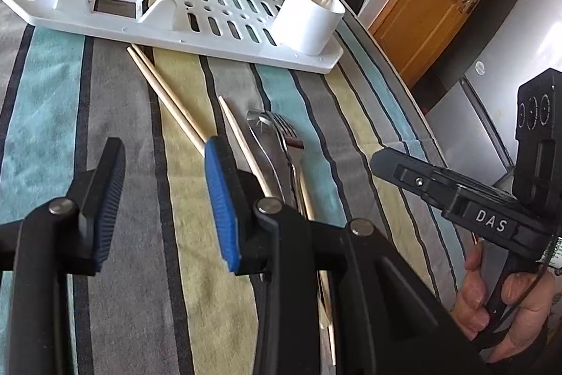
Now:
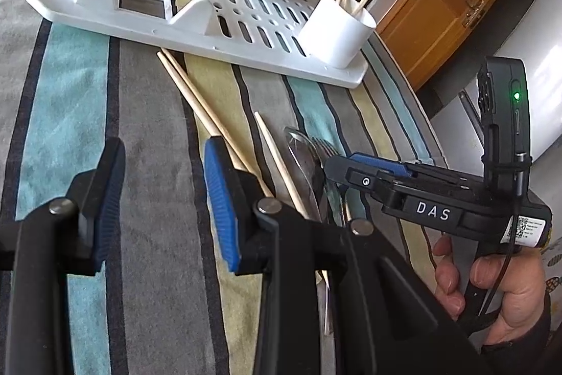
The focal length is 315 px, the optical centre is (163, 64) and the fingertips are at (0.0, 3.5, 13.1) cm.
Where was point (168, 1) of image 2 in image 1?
[140, 3]
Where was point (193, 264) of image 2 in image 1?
[152, 228]
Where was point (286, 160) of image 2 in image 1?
[249, 138]
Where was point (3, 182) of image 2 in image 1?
out of view
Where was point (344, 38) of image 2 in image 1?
[314, 26]
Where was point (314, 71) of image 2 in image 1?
[285, 58]
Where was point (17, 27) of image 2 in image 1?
[4, 32]
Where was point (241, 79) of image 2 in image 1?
[208, 67]
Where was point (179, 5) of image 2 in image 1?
[149, 6]
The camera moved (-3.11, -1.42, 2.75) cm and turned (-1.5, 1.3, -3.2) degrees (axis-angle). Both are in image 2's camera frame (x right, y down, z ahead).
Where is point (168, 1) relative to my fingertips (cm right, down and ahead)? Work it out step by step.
Same point in image 1: (140, 3)
Lens distortion: small
Corrected for the turn = (140, 3) rotated by (1.5, -1.3, 3.2) degrees = (136, -7)
Disparity in x = 136 - 168 = -32 px
Pixels from centre = 136 - 163 = -27 px
Depth = (focal length * move right - pixels from centre * move ahead) / disparity = (315 * (-3.11) - (-27) * 2.75) / (-32) = (-979.65 - (-74.25)) / (-32) = -905.4 / (-32) = 28.3 cm
Right of the camera = (x - centre x) * depth / focal length = (168 - 163) * 28.3 / 315 = 0.4 cm
Down from the camera = (y - centre y) * depth / focal length = (1 - 64) * 28.3 / 315 = -5.7 cm
From the fingertips = (right, down, depth) - fingertips = (0.4, -5.7, 28.3) - (0.0, 3.5, 13.1) = (0.4, -9.2, 15.2) cm
Between the fingers? no
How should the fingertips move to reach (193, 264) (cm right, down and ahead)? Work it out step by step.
Same point in image 1: (152, 228)
Lens distortion: too large to triangulate
Depth by eye ~ 14.1 cm
Right of the camera ~ 1.6 cm
Down from the camera ~ 10.5 cm
From the fingertips = (right, down, depth) - fingertips = (1.6, 10.5, 14.1) - (0.0, 3.5, 13.1) = (1.6, 7.0, 1.0) cm
Between the fingers? no
